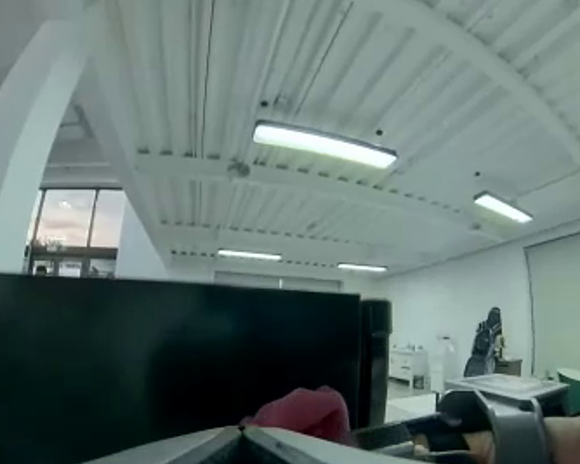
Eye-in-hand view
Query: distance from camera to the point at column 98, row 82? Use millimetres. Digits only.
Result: 1385
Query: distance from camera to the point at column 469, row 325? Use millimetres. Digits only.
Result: 4799
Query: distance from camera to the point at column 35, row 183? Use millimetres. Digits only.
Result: 798
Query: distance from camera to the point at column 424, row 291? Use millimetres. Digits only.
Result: 5613
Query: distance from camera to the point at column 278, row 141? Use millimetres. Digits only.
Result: 2027
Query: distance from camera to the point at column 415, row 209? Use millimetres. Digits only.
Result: 3586
